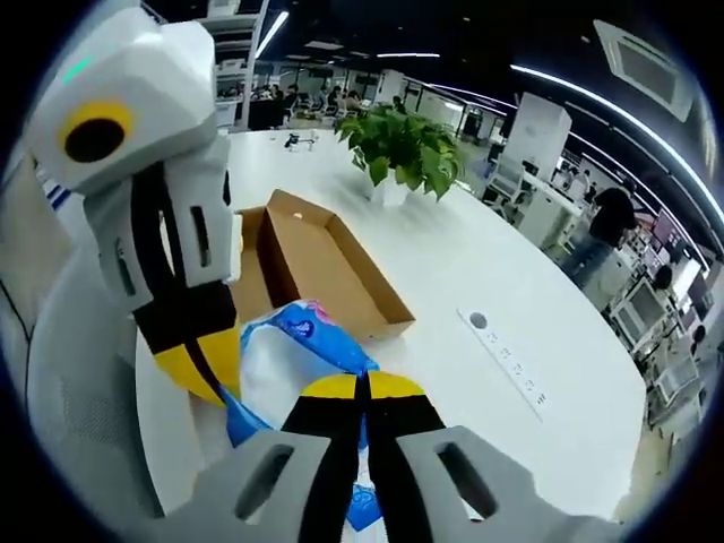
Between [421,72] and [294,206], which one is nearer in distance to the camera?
[294,206]

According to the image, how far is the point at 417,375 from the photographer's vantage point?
0.318 m

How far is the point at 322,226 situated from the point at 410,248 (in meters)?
0.209

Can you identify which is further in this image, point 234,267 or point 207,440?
point 207,440

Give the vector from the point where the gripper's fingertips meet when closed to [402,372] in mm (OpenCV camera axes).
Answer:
(45, 96, 189)

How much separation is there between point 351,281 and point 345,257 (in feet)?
0.242

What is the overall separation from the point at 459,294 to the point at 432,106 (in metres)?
6.727

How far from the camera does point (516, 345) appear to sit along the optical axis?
15.12 inches

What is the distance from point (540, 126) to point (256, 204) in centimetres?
561.8

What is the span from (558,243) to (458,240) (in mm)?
2830

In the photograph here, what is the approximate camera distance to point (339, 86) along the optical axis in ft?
16.707

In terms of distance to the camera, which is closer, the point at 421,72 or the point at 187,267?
the point at 187,267

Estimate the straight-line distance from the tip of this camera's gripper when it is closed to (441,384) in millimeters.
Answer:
241

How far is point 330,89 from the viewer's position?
5.082m

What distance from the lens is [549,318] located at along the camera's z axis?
459 millimetres

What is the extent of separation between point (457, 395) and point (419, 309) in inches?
6.71

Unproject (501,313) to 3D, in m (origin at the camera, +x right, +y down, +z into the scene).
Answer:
(0.299, 0.100, 0.445)

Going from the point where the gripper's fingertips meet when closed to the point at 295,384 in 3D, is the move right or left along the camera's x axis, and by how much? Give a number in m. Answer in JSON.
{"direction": "left", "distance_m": 0.049}

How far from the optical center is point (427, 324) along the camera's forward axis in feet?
1.293

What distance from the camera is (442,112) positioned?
5147 mm

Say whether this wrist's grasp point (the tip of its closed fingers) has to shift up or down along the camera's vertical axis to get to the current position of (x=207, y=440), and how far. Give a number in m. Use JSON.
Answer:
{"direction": "down", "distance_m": 0.153}

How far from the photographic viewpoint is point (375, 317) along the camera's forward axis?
361 mm

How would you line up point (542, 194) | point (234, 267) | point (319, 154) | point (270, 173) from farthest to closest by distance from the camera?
point (542, 194) > point (319, 154) > point (270, 173) > point (234, 267)

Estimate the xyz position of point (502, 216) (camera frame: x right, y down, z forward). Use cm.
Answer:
(195.3, -71.1, 286.8)

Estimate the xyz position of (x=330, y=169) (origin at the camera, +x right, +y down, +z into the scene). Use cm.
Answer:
(-12.6, -38.7, 87.7)

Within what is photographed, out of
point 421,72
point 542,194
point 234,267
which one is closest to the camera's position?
point 234,267

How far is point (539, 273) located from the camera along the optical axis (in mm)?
613
